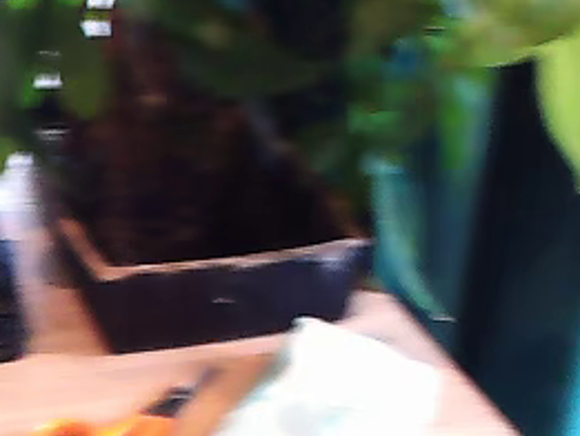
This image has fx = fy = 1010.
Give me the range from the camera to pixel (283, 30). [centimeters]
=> 42.6cm
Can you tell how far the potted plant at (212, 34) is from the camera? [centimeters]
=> 39.2cm
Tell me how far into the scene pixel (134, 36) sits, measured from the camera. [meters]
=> 0.446m
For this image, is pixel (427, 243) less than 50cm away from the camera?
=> nope
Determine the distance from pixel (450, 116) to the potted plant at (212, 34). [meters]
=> 0.115m
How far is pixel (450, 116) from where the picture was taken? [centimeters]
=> 44.5cm
